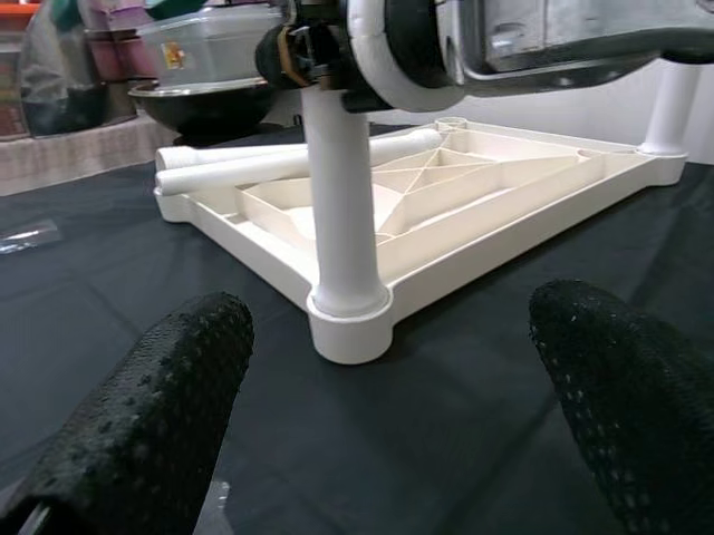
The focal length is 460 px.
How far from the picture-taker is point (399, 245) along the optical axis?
0.32 m

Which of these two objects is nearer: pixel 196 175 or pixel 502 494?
pixel 502 494

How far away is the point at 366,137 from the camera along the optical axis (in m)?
0.22

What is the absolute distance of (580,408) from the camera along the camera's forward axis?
8.1 cm

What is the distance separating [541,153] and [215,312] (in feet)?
1.76

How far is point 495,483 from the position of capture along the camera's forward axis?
19.5 cm

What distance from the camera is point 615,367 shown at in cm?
7.2

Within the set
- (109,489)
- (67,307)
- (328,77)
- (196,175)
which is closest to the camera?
(109,489)

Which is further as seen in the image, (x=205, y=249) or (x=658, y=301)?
(x=205, y=249)

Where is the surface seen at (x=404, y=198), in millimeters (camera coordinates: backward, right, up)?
(-410, 39, 59)

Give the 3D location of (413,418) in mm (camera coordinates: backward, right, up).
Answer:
(-230, 26, -78)

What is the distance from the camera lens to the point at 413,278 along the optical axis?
11.25 inches

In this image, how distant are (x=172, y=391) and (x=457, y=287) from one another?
0.27m

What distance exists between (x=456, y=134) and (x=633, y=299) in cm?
39.1

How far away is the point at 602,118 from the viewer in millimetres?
592

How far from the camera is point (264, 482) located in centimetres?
20.4

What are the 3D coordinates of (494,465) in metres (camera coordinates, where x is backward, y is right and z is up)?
(-0.203, 0.060, -0.090)

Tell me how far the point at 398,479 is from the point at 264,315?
0.515 ft

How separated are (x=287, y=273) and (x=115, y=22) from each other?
3.168 feet

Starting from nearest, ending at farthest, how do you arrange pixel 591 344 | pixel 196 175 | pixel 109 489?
pixel 109 489 → pixel 591 344 → pixel 196 175

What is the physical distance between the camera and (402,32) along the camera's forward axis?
160 millimetres

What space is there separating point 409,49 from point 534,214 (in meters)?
0.23
